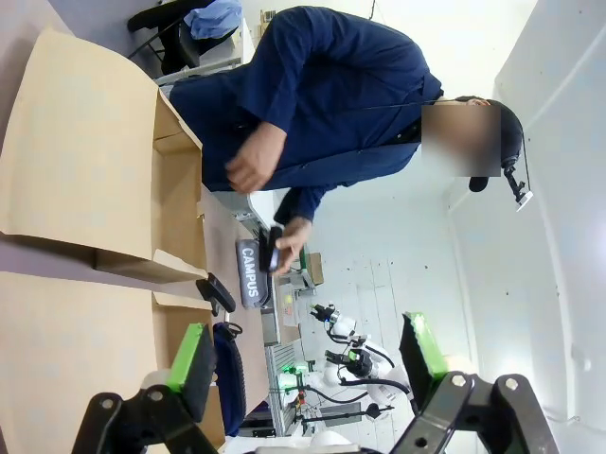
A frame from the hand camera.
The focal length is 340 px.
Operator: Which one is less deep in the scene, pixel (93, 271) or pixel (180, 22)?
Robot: pixel (93, 271)
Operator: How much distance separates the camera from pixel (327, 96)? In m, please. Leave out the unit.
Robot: 0.73
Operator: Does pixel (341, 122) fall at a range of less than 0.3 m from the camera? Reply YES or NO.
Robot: NO
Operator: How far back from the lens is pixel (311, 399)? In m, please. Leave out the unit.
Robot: 2.63
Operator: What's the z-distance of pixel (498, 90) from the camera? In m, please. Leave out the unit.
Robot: 2.44
